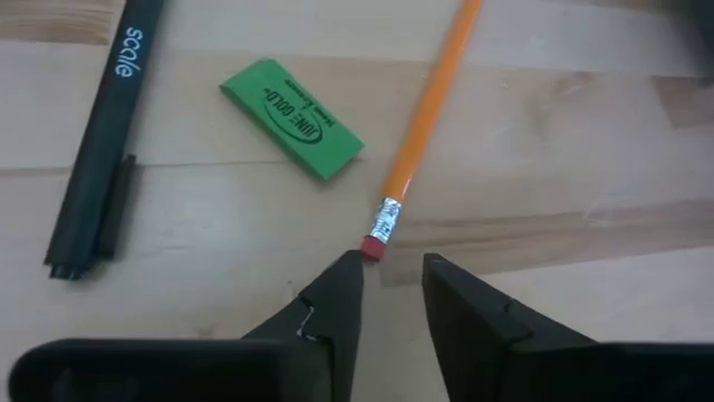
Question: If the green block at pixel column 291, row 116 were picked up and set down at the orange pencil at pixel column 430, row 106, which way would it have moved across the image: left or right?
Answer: right

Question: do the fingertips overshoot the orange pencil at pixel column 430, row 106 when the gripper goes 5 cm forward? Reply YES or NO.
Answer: YES

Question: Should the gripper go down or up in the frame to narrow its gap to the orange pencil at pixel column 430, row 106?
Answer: up

